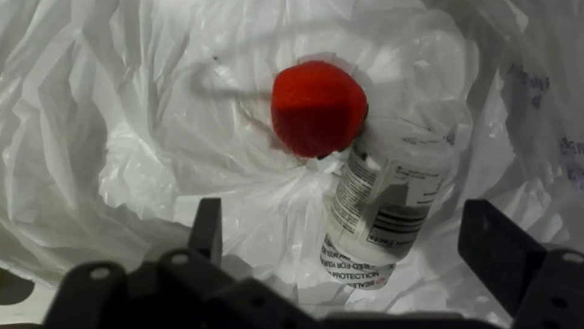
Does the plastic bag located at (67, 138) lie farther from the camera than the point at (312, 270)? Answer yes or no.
No
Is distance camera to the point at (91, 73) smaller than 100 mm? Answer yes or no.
No
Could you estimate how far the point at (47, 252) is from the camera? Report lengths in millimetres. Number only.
211
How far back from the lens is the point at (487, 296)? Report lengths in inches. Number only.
10.1
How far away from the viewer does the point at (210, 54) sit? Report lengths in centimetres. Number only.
22.1
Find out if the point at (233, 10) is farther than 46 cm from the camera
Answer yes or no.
No
